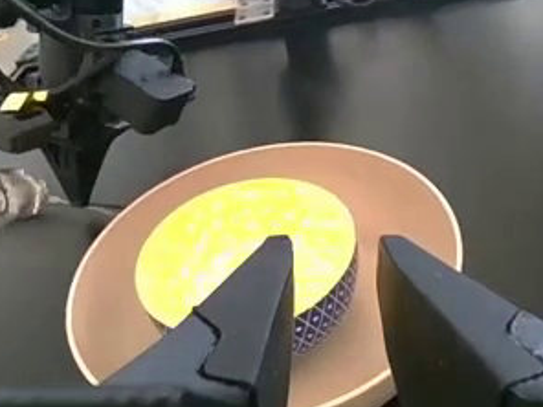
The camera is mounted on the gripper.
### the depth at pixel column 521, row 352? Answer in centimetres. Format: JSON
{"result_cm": 6.4}

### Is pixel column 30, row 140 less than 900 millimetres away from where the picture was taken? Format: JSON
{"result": true}

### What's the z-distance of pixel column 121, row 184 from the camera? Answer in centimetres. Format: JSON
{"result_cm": 52.5}

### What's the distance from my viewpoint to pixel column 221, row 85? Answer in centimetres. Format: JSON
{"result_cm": 64.7}

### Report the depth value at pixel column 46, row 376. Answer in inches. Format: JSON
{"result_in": 14.3}

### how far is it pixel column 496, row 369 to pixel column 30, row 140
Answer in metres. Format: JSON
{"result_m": 0.369}

